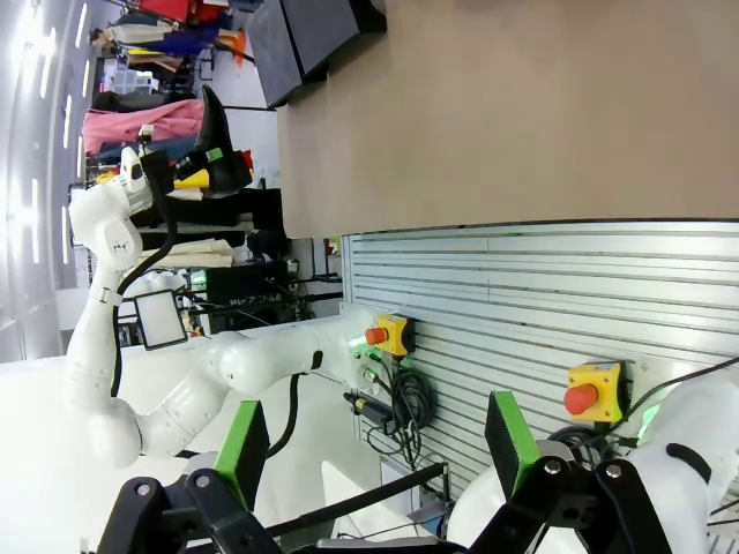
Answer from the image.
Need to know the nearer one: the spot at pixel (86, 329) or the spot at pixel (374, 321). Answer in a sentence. It's the spot at pixel (86, 329).
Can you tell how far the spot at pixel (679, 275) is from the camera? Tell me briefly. Looks like 44.3cm.
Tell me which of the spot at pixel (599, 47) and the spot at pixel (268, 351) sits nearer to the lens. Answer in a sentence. The spot at pixel (599, 47) is nearer the lens.
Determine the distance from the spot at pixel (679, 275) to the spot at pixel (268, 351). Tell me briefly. About 75.4cm, straight-line.
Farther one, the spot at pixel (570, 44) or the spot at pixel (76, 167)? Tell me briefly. The spot at pixel (76, 167), I'd say.
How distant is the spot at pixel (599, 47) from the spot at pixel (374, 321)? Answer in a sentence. My estimate is 79.9cm.
